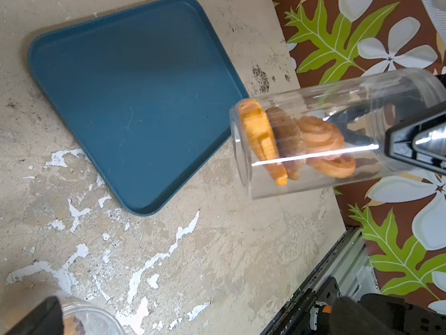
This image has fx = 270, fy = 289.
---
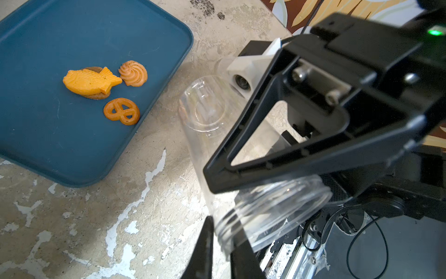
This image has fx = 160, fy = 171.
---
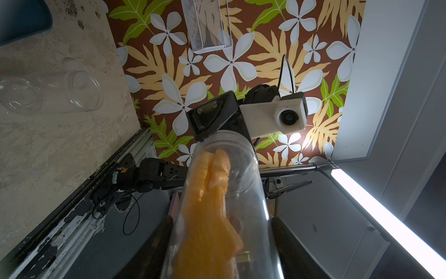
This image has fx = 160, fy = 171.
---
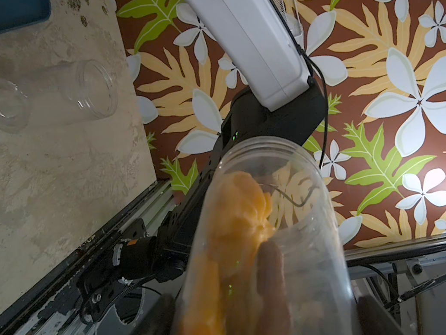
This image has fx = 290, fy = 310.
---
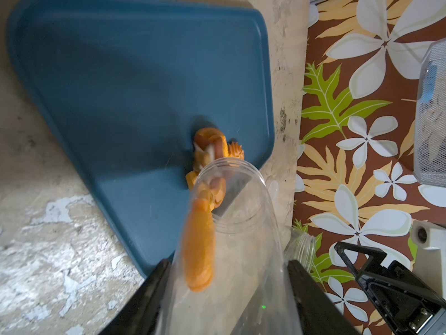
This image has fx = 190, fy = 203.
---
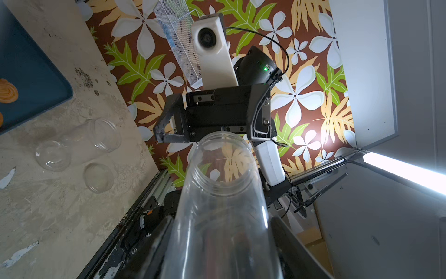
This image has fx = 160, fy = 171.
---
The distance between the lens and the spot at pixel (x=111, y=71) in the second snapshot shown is 24.9cm.
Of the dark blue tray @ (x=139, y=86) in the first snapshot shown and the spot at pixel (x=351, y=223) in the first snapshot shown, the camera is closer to the dark blue tray @ (x=139, y=86) in the first snapshot shown.
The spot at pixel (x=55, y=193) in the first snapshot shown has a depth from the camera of 26.2cm.
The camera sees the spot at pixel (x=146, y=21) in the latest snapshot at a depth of 64.1cm.
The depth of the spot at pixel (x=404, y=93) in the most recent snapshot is 79.6cm.
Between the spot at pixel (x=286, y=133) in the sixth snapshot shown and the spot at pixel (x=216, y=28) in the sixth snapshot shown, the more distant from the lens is the spot at pixel (x=286, y=133) in the sixth snapshot shown.
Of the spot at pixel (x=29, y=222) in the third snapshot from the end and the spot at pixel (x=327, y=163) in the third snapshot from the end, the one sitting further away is the spot at pixel (x=327, y=163) in the third snapshot from the end.
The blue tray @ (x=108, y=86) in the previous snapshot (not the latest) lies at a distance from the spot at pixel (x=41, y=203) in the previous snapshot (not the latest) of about 8.3cm.
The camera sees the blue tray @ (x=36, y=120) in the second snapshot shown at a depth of 20.5cm.
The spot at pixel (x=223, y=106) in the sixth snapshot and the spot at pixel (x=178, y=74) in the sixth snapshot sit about 55.0cm from each other.
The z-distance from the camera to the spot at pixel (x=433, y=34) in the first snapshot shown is 56.3cm.
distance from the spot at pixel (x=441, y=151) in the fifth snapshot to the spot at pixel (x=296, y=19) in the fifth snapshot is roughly 46.0cm
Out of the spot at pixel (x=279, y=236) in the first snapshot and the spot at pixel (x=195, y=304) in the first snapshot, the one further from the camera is the spot at pixel (x=279, y=236) in the first snapshot.
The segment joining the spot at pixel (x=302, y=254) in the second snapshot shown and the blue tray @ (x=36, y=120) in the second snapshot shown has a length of 44.0cm.
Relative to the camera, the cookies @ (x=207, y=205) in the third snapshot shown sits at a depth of 8.0cm.
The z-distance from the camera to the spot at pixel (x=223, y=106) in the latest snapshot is 21.7cm.
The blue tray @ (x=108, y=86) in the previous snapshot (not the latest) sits 13.8cm from the camera.
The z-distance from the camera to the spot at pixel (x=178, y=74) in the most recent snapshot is 68.3cm.
